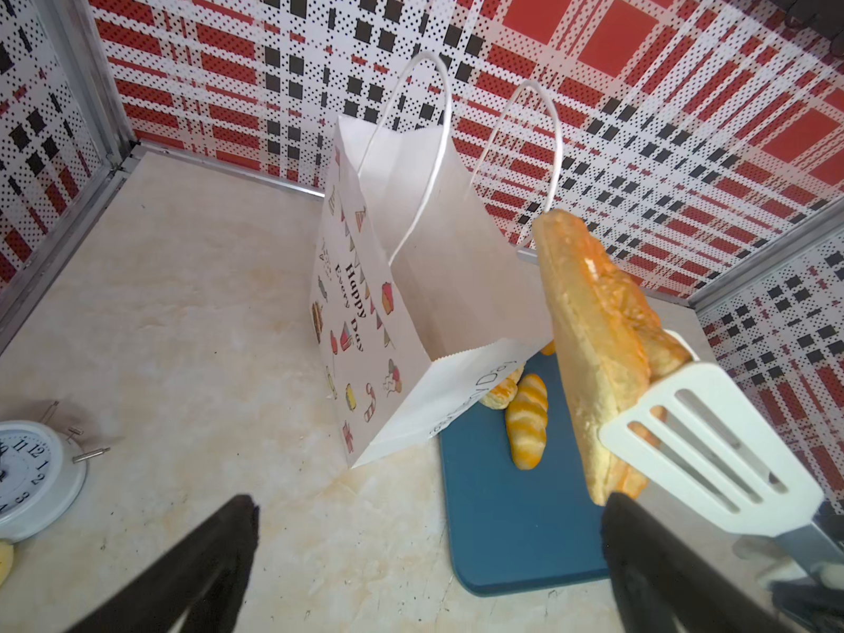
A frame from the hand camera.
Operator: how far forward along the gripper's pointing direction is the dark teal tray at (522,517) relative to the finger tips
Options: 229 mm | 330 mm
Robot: 229 mm
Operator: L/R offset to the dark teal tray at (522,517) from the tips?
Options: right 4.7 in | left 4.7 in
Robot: right 4.7 in
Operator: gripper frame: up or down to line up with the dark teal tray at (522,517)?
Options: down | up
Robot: down
